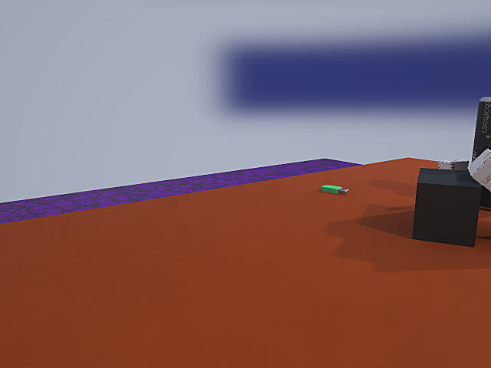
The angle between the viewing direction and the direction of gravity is 77°.
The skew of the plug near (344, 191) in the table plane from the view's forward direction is 47°.
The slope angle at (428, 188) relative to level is 89°.
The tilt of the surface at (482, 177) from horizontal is 90°.
